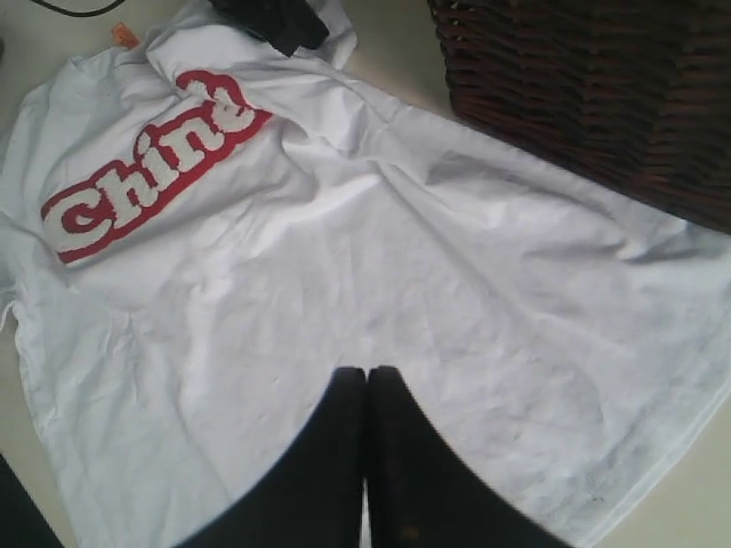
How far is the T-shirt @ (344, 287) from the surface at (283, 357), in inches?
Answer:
2.6 in
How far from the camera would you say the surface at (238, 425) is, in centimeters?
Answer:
39.3 cm
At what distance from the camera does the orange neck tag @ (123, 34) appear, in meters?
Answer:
0.569 m
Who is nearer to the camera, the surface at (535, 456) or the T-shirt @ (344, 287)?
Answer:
the surface at (535, 456)
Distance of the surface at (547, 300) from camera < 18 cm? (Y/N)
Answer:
N
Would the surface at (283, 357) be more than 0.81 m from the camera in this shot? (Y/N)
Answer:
N
